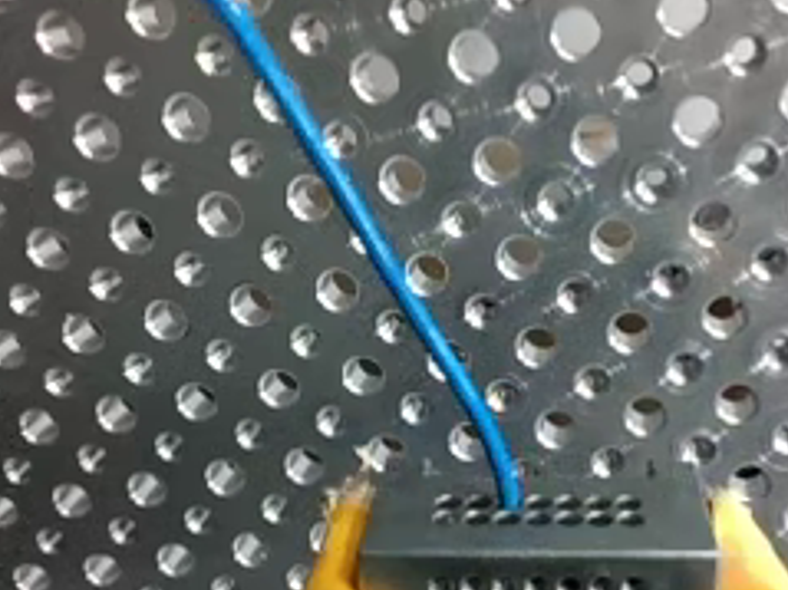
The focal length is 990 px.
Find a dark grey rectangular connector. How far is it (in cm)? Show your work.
Pixel: (588, 561)
Edge pixels: (364, 555), (717, 555)
Size in pixels = 717 - 364 = 353 px
Actual size: about 4.1 cm
Distance = focal length * actual size / size in pixels = 990 * 4.1 / 353 = 11.5 cm
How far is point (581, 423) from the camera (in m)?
0.220
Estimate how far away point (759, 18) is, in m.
0.183
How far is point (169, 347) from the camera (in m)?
0.223
